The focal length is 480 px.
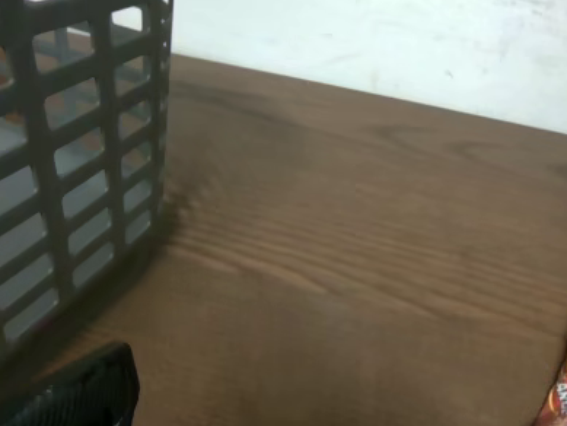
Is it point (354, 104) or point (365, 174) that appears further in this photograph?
point (354, 104)

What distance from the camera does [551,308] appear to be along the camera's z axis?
0.311 metres

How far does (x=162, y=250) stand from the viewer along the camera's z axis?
342 millimetres

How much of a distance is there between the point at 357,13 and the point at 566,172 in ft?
0.966

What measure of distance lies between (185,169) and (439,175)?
0.233 meters

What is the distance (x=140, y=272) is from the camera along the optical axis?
325 mm

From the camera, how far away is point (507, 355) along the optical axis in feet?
0.920

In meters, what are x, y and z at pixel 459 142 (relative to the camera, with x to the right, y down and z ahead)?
(0.195, -0.078, 0.499)

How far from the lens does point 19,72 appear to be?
0.556ft

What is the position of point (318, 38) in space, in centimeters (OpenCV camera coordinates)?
(4.3, -21.1, 56.8)

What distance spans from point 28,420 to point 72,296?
7.52 inches

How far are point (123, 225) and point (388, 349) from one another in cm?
16.6

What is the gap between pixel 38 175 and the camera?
7.65 inches

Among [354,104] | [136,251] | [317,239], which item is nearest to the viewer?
[136,251]

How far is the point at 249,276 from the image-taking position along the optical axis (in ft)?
1.070

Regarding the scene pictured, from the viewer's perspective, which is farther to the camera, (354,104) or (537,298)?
(354,104)

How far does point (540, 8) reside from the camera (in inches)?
18.60

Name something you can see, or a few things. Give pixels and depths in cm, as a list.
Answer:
- basket (21, 159): 18.5 cm
